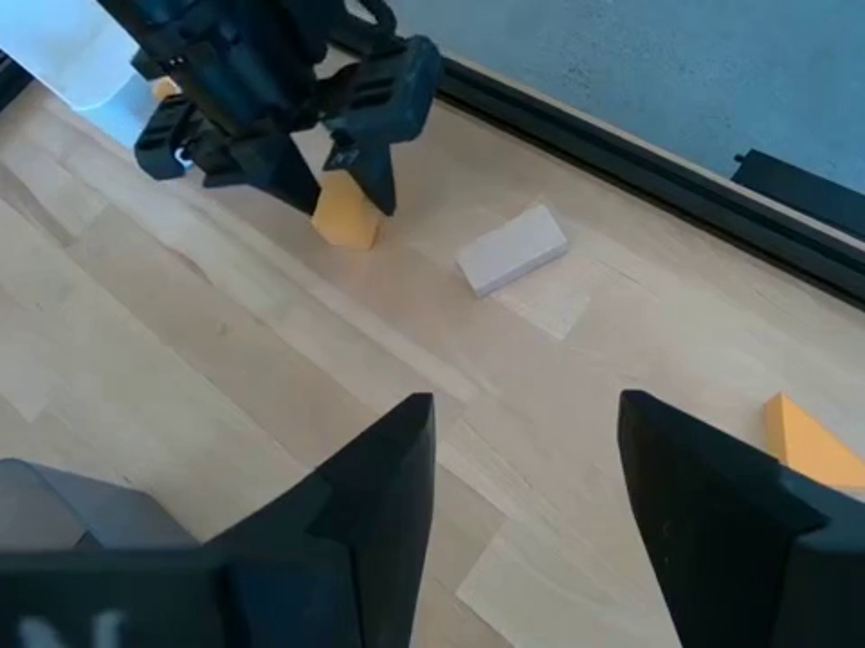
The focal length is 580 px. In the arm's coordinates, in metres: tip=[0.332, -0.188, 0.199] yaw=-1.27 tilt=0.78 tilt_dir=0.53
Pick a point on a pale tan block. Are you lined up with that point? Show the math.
Pale tan block: at (512, 251)
Going straight down, the gripper lands at: (581, 510)
Error right in the image: about -0.029 m
Error up in the image: about 0.145 m
Image right, in the arm's axes = (cos(yaw), sin(yaw)) = (cos(-1.27), sin(-1.27)) = (0.296, -0.955)
Image up, in the arm's axes = (-sin(yaw), cos(yaw)) = (0.955, 0.296)
Move = error right * image right + error up * image up = -0.029 * (0.296, -0.955) + 0.145 * (0.955, 0.296) = (0.130, 0.071) m
Goal = tip + move = (0.332, -0.188) + (0.130, 0.071) = (0.462, -0.117) m
Distance to move = sqrt(0.130^2 + 0.071^2) = 0.148 m
Lined up (within 0.02 m)? 0.148 >= 0.02, so no
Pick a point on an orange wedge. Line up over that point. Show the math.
Orange wedge: at (822, 447)
Going straight down, the gripper lands at: (581, 510)
Error right in the image: about 0.116 m
Error up in the image: about 0.027 m
Image right, in the arm's axes = (cos(yaw), sin(yaw)) = (cos(-1.27), sin(-1.27)) = (0.296, -0.955)
Image up, in the arm's axes = (-sin(yaw), cos(yaw)) = (0.955, 0.296)
Move = error right * image right + error up * image up = 0.116 * (0.296, -0.955) + 0.027 * (0.955, 0.296) = (0.060, -0.103) m
Goal = tip + move = (0.332, -0.188) + (0.060, -0.103) = (0.392, -0.291) m
Distance to move = sqrt(0.060^2 + (-0.103)^2) = 0.119 m
Already lined up (within 0.02 m)? 0.119 >= 0.02, so no
